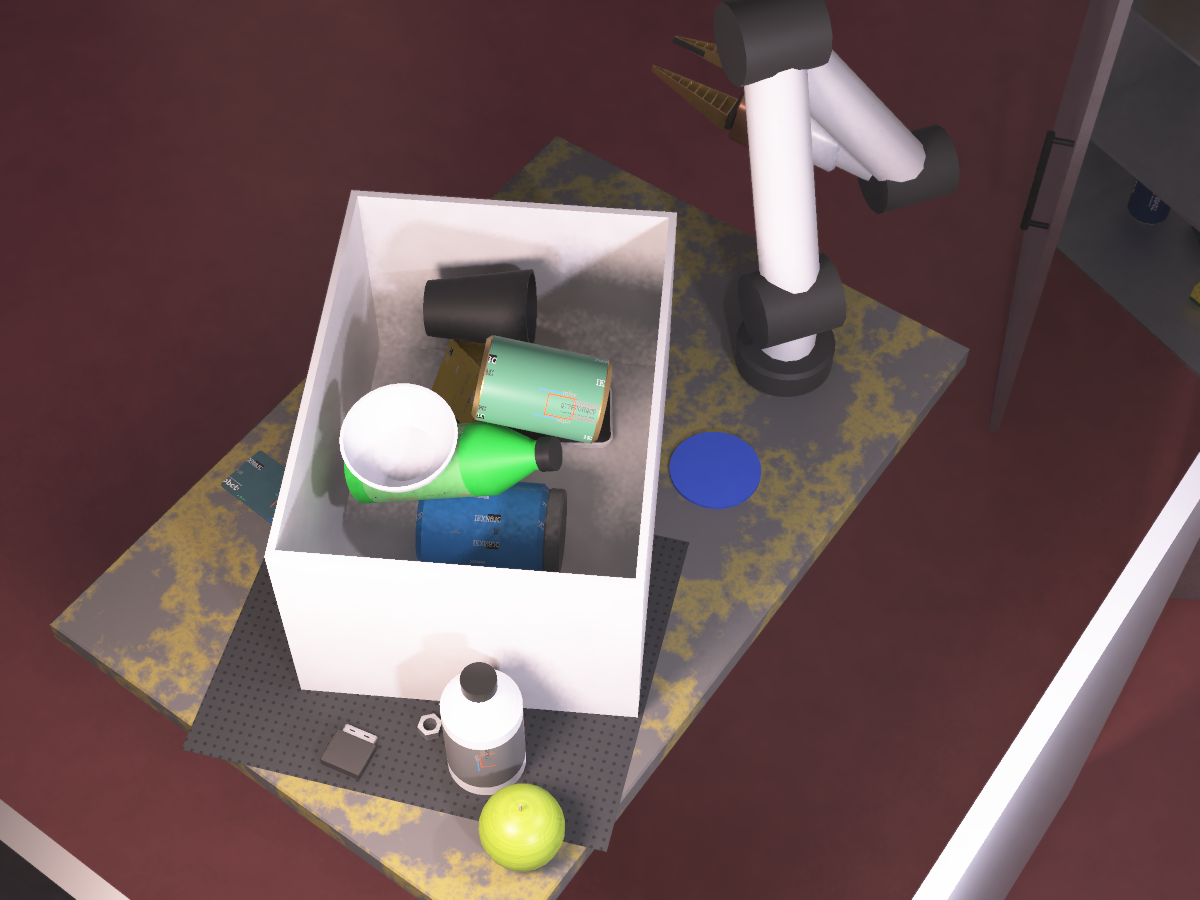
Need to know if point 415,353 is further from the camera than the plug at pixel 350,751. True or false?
True.
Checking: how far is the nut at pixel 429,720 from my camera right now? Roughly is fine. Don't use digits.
One hundred fifty-six centimetres.
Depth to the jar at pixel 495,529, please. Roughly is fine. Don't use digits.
One hundred fifty-nine centimetres.
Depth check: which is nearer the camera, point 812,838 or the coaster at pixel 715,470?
The coaster at pixel 715,470.
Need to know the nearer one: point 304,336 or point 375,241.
Point 375,241.
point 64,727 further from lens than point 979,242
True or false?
False.
